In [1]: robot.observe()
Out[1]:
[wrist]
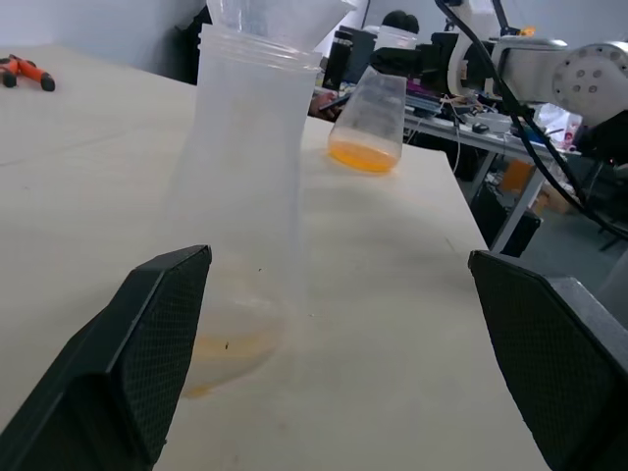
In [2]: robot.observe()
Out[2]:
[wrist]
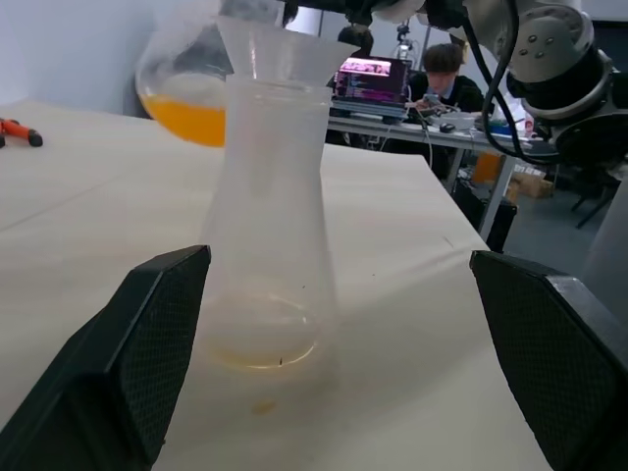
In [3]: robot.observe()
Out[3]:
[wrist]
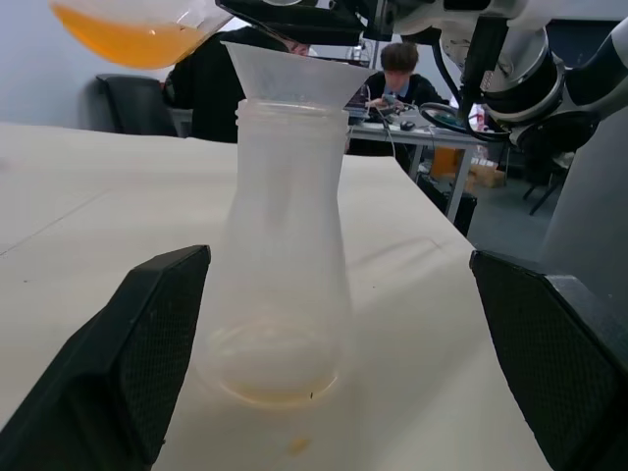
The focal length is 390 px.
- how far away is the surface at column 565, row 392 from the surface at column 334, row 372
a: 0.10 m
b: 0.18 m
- b: 0.18 m
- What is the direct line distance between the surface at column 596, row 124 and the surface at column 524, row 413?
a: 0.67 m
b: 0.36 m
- b: 0.36 m
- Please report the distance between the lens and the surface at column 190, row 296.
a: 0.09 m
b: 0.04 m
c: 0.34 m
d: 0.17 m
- a: 0.09 m
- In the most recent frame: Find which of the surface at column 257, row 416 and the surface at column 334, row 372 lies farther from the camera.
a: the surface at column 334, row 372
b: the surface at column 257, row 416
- a: the surface at column 334, row 372
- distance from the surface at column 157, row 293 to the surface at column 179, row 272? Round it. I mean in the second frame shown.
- 0.01 m
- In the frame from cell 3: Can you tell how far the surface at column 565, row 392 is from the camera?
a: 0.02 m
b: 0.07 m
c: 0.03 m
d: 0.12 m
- b: 0.07 m
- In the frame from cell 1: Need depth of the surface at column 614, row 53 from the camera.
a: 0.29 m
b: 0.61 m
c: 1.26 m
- a: 0.29 m
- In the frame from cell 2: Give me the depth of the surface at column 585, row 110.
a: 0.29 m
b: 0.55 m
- a: 0.29 m
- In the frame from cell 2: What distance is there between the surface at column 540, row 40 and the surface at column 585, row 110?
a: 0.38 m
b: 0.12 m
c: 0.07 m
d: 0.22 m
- c: 0.07 m
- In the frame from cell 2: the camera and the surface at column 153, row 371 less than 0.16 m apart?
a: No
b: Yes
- b: Yes
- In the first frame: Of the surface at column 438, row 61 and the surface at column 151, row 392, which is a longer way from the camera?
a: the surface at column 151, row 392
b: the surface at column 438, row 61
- b: the surface at column 438, row 61
